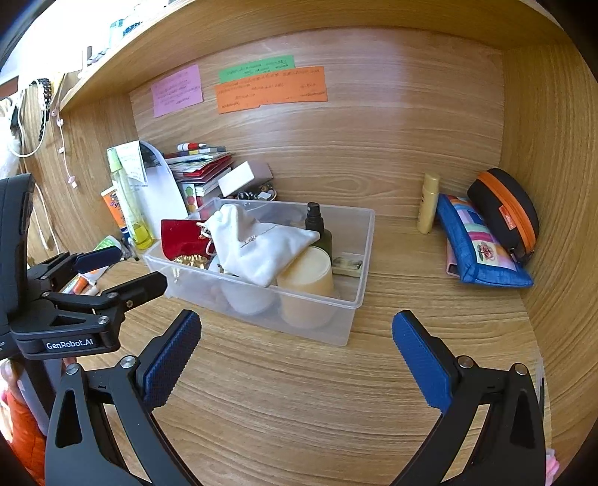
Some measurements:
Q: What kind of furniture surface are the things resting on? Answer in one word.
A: Desk
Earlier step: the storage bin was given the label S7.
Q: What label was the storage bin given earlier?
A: The storage bin was given the label S7.
Q: Kindly provide the distance between the white pouch at [262, 243] and the point at [321, 259]. Report lengths in mm.
A: 59 millimeters
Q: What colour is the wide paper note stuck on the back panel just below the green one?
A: The note below the green one is orange.
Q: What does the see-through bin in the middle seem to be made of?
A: Clear plastic
Q: whether the point at [431, 114] is farther from the viewer than the point at [247, 145]
A: Nope
Q: From where this photo was taken, how far away is the white pouch at [262, 243]? Report lengths in mm.
A: 201 millimeters
